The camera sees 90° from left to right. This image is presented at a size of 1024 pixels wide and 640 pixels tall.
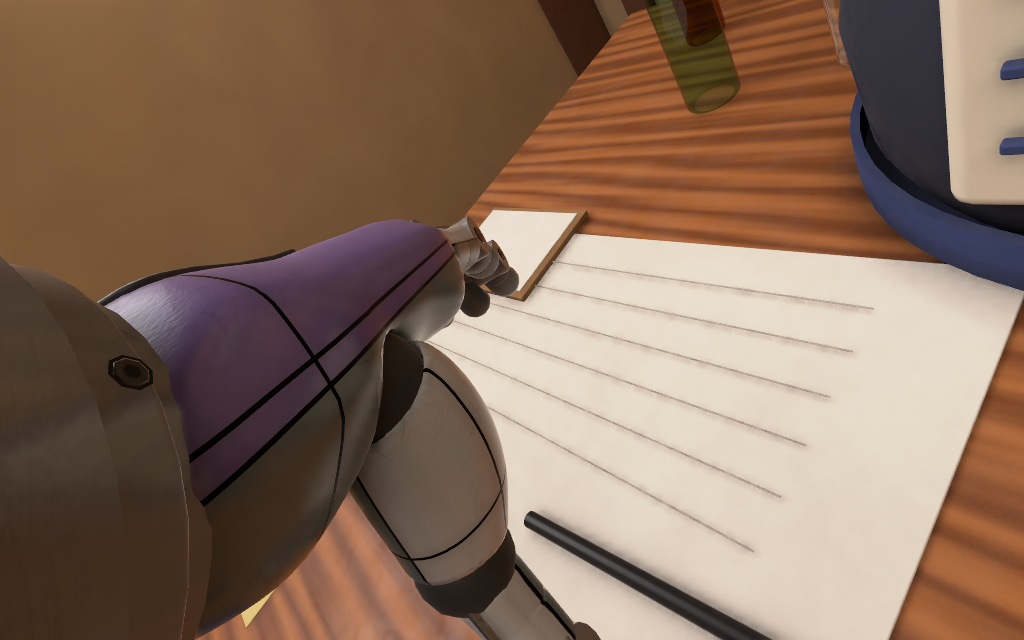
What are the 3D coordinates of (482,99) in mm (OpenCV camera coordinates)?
(-115, -857, 2005)

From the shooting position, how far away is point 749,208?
588 mm

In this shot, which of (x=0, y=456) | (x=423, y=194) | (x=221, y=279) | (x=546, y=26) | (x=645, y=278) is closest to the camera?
(x=0, y=456)

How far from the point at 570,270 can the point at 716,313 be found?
228 mm

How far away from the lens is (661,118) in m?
0.818

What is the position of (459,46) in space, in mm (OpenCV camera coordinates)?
(-194, -1010, 1904)

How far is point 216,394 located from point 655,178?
73.8cm

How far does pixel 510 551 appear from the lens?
110 millimetres

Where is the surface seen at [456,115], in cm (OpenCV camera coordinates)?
(-21.0, -77.3, 194.9)

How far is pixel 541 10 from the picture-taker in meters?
2.096

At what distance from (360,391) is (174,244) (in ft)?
5.591

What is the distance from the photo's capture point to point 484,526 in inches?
3.89

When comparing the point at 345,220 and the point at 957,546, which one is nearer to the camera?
the point at 957,546

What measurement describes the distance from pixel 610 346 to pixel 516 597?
0.477 metres

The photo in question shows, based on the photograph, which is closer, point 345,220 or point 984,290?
point 984,290

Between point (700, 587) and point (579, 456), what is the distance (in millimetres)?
157

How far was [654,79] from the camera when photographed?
91.3cm

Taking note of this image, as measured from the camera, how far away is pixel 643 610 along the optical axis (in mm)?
387

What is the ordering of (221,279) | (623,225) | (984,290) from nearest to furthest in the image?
(221,279) < (984,290) < (623,225)

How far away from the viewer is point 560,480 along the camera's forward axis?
500mm

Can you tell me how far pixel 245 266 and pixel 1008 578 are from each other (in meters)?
0.418

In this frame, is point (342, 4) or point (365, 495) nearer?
point (365, 495)

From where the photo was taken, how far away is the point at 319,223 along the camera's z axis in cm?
171.3
